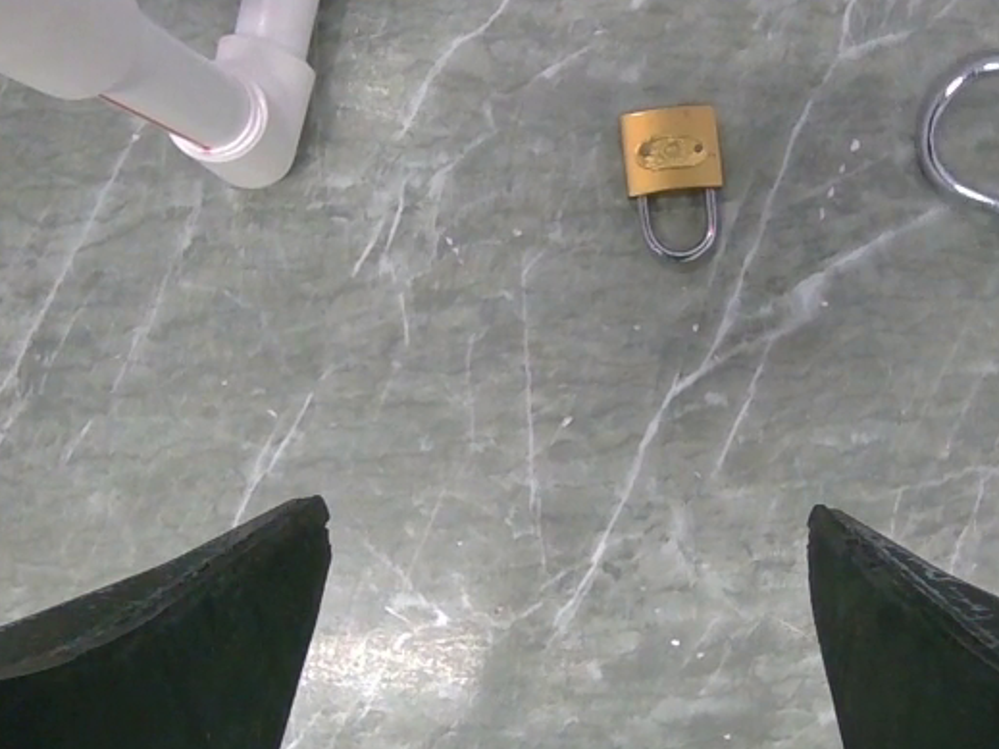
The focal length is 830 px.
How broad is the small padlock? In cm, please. 3.6
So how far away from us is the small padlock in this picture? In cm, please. 31.4
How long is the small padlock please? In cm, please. 5.7
